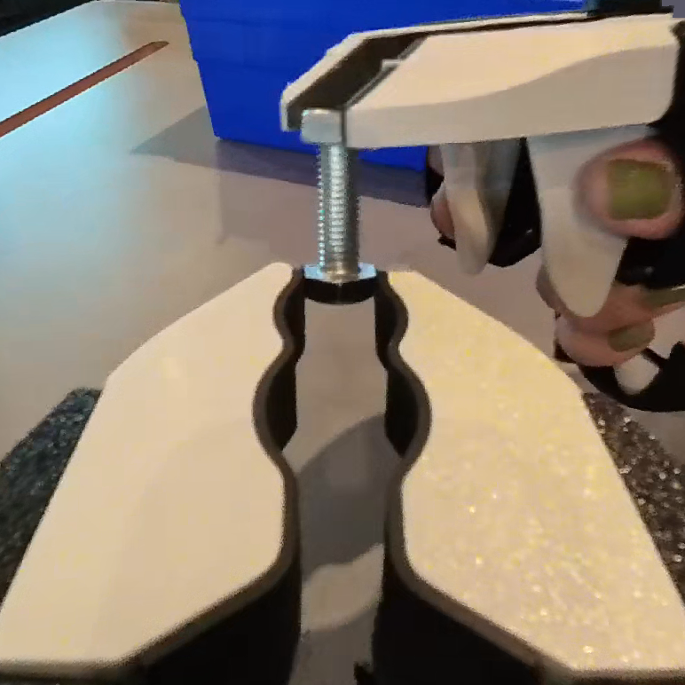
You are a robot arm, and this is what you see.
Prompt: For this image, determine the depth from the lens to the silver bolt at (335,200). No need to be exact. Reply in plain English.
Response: The silver bolt at (335,200) is at a depth of 128mm.

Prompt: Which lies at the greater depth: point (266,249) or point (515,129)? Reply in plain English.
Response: Checking point (266,249) against point (515,129), the farther from the camera turns out to be point (266,249).

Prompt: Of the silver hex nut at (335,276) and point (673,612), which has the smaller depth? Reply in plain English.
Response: When the silver hex nut at (335,276) and point (673,612) are compared by distance to the camera, the closer is point (673,612).

